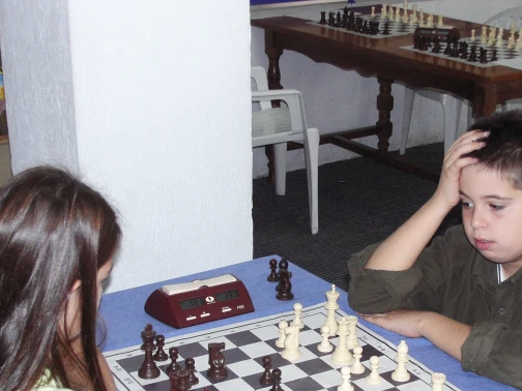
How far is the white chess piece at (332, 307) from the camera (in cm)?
178.0
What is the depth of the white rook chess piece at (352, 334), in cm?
166.5
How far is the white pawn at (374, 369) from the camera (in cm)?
154.5
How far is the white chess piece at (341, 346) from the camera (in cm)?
162.0
